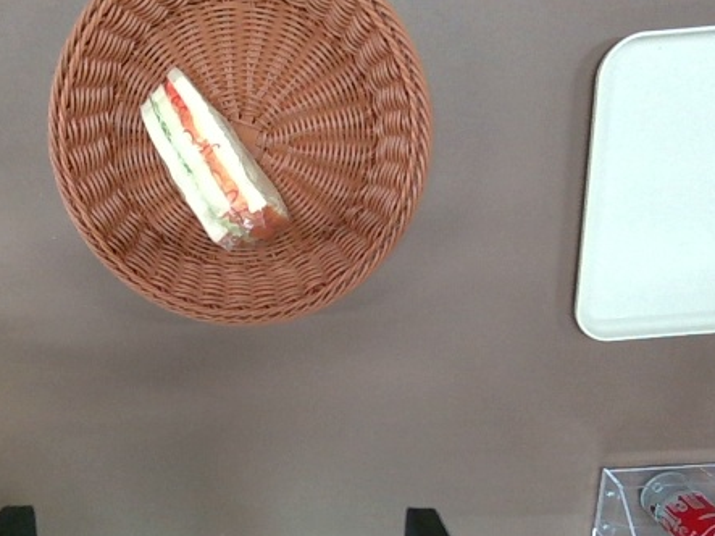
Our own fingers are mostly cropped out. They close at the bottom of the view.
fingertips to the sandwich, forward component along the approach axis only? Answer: 11.9 inches.
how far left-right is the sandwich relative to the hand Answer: 1.1 inches to the left.
